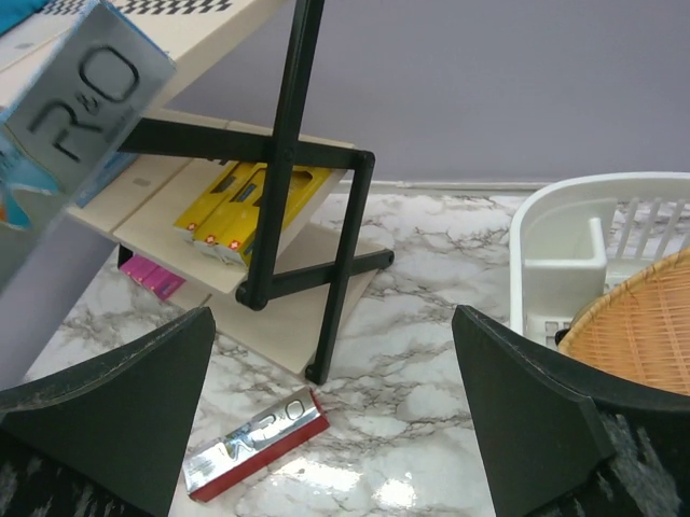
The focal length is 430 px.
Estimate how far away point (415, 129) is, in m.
0.715
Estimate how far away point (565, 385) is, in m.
0.079
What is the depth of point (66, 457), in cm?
7.2
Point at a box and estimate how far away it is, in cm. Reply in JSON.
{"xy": [214, 467], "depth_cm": 52.0}
